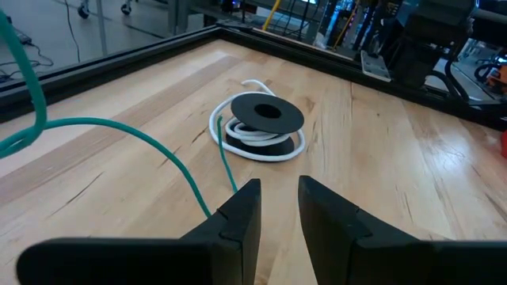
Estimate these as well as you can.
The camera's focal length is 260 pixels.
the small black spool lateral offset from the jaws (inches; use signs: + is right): -0.2
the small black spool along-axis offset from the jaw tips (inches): 5.5
